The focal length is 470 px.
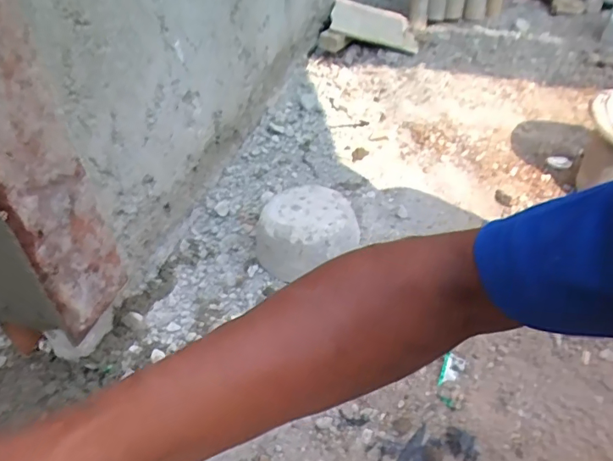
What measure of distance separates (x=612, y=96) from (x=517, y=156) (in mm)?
213

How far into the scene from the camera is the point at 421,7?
1.360 meters

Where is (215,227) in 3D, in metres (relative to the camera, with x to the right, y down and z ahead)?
(-0.173, -0.006, 0.902)

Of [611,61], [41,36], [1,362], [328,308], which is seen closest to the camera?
[328,308]

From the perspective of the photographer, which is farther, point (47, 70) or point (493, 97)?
point (493, 97)

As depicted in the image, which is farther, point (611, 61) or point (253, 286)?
point (611, 61)

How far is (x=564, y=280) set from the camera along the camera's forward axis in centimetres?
23.2

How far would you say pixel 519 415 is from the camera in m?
0.607

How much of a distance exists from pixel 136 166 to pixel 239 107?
0.359 meters

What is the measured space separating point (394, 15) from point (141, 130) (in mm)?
1015

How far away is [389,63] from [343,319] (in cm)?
121.4

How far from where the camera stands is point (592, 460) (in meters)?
0.559

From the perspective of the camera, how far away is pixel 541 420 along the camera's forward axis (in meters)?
0.600

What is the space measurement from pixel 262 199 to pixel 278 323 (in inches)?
29.25

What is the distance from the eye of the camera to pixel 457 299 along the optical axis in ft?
0.919

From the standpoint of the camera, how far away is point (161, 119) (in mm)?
709

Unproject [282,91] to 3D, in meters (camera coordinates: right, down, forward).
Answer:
(-0.062, -0.358, 1.218)

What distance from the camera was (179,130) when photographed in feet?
2.515

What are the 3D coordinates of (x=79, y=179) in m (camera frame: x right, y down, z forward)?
(-0.264, -0.059, 0.551)

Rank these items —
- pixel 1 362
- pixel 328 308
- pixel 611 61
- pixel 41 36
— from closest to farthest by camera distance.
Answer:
pixel 328 308 → pixel 41 36 → pixel 1 362 → pixel 611 61

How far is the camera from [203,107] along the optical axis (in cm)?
82.5

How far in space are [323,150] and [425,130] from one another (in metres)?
0.225

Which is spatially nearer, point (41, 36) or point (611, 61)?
point (41, 36)
